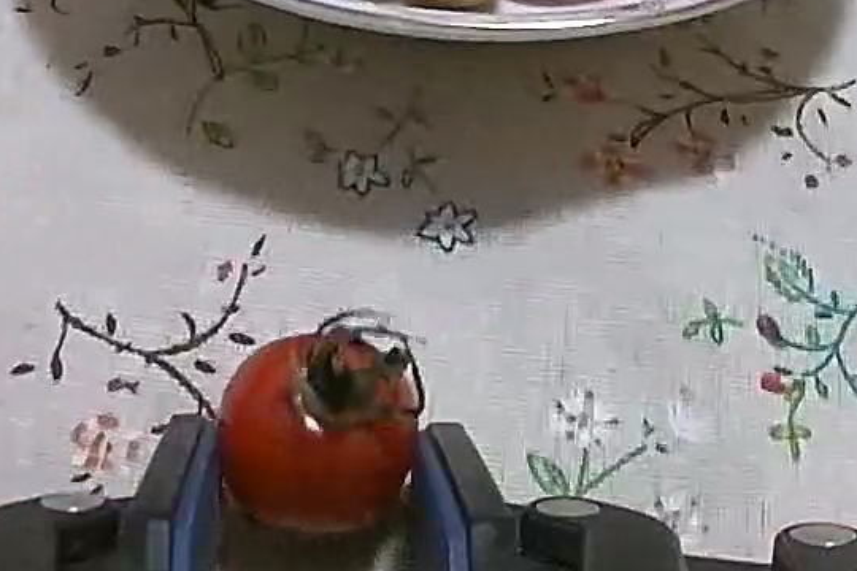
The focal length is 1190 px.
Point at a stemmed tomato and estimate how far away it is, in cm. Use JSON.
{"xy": [319, 427], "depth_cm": 14.1}
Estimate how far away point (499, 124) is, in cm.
21.2
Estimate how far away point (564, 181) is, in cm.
20.4
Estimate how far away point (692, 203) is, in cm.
20.1
